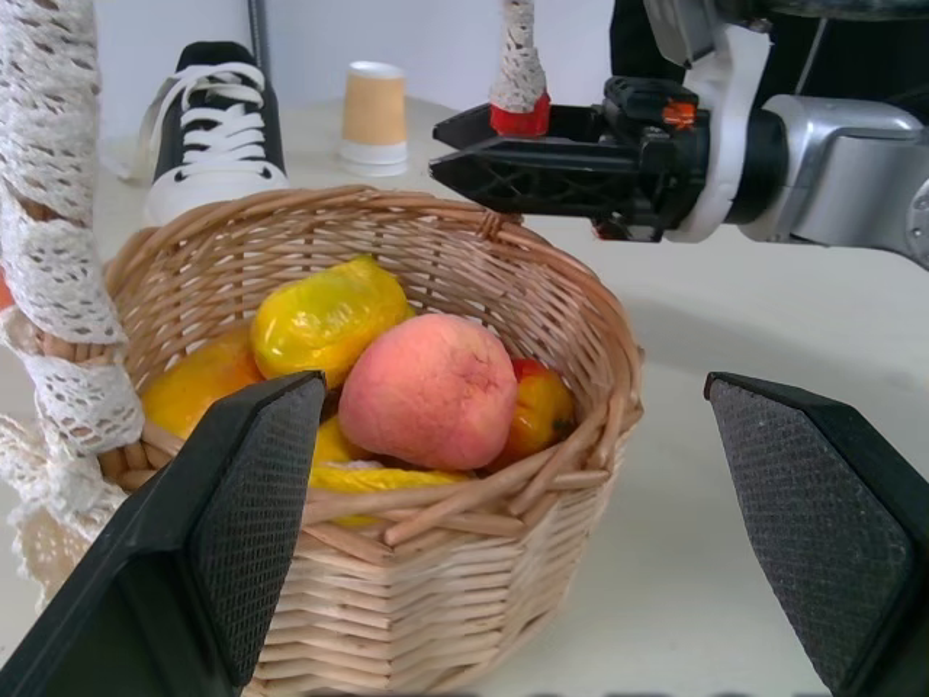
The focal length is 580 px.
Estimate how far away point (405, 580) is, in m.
0.138
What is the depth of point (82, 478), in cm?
12.4
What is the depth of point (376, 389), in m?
0.197
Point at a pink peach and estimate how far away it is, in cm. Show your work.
Location: (427, 400)
Edge pixels: (353, 370), (512, 409)
Span in pixels = sqrt((512 - 353)**2 + (409 - 370)**2) = 164 px
Actual span ~ 6.0 cm
Distance from the camera = focal length * actual span / span in pixels = 580 * 6.0 / 164 = 21.2 cm
